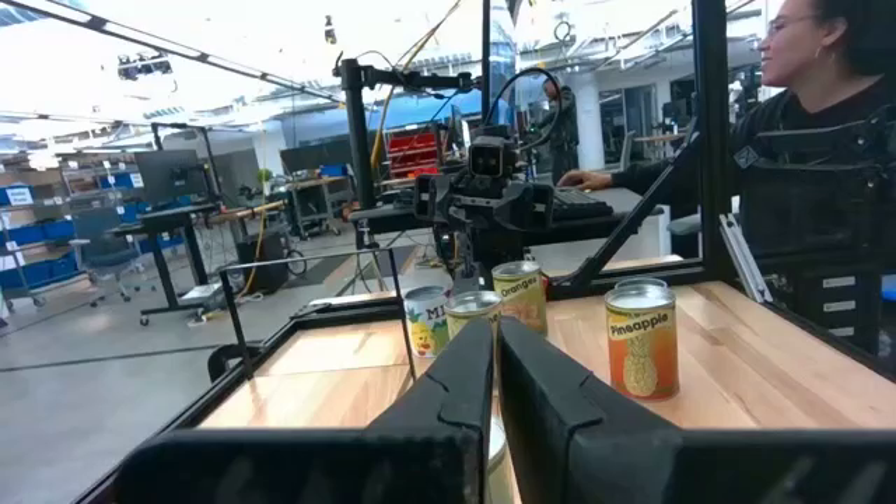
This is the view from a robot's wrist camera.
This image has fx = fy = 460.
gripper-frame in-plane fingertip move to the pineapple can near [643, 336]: 171 millimeters to the right, 164 millimeters down
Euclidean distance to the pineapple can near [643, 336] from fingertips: 369 millimeters
